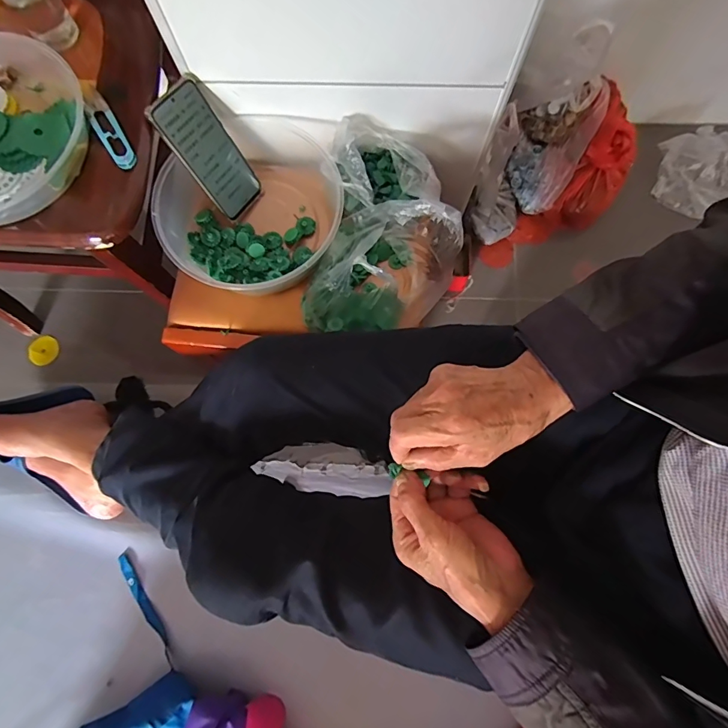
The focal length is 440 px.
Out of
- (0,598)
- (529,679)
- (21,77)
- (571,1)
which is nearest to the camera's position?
(529,679)

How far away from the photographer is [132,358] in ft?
3.307

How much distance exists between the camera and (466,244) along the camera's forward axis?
88.0 cm

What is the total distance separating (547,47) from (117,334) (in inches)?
39.73

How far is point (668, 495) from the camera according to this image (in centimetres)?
32.9

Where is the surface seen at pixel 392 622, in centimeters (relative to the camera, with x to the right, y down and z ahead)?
(2.6, 23.2, 39.3)

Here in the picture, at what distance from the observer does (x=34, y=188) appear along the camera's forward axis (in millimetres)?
473

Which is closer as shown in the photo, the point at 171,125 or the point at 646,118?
the point at 171,125

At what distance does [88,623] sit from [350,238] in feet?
2.634

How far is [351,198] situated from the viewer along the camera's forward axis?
0.605 m

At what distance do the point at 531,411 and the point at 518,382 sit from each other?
25 millimetres

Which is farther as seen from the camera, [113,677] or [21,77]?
[113,677]

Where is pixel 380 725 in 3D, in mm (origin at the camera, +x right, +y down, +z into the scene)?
(28, 611, 743)

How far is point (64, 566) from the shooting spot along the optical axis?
78.6 cm

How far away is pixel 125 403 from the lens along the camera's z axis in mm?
821

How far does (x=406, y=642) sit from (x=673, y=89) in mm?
1160

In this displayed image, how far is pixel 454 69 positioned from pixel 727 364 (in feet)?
2.655

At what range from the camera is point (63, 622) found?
0.772m

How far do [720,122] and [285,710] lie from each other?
1485 millimetres

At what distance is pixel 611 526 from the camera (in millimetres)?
357

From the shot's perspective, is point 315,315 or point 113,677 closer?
point 315,315

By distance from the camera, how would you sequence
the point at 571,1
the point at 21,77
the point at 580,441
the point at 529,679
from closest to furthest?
the point at 529,679
the point at 580,441
the point at 21,77
the point at 571,1

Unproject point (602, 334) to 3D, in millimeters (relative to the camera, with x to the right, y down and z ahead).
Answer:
(183, -22, 337)
